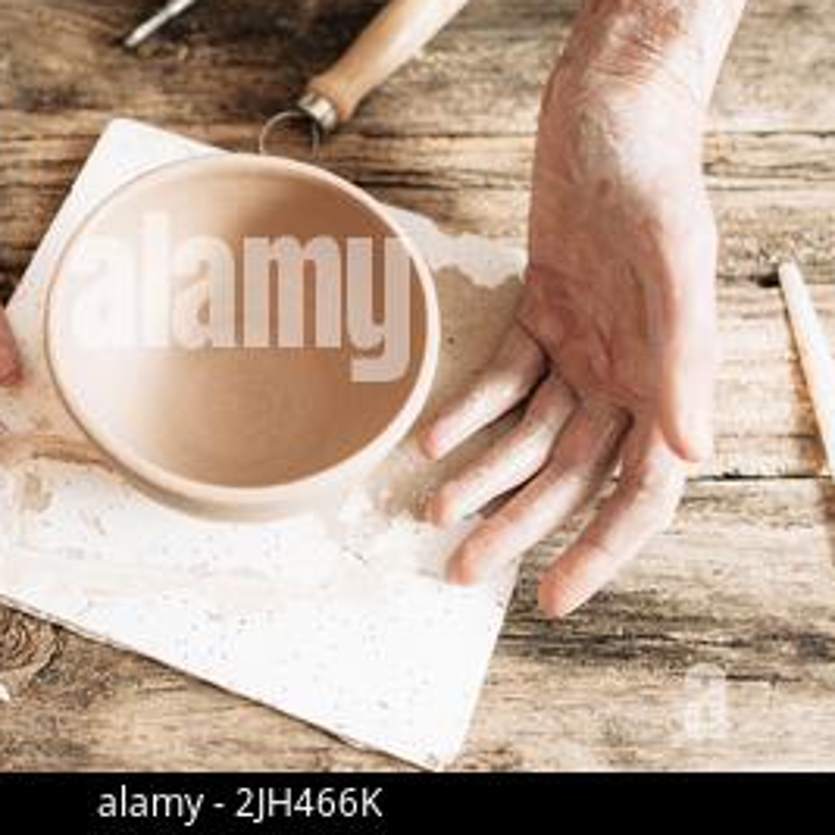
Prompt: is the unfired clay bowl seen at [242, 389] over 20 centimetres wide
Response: No

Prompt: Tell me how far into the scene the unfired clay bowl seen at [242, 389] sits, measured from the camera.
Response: 69.4 centimetres

